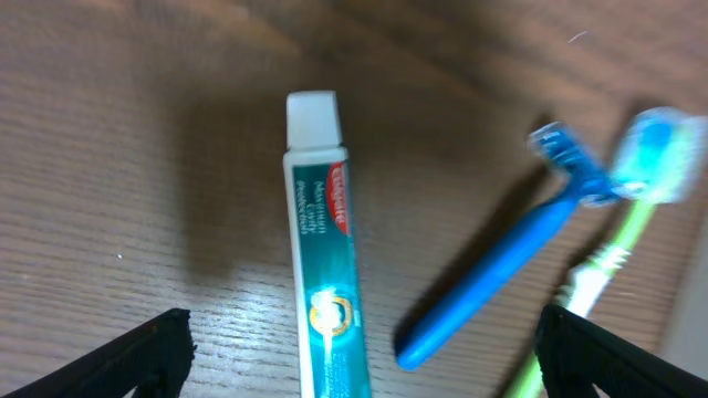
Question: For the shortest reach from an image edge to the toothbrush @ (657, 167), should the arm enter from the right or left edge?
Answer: right

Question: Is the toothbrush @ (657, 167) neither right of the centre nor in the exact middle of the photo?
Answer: no

